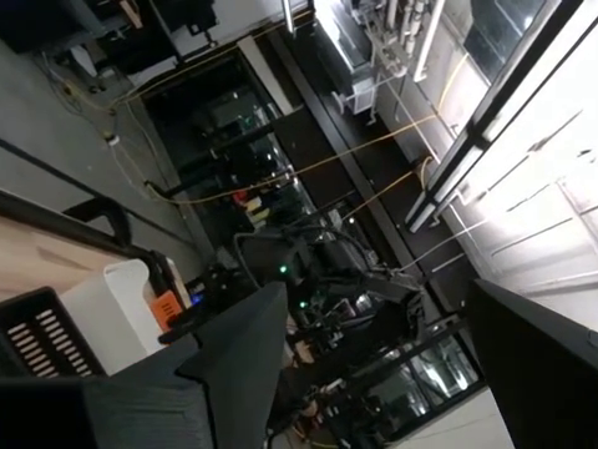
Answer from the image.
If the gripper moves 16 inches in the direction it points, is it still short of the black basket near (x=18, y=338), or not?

No

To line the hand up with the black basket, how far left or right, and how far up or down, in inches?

12.0 inches to the left / 6.4 inches down

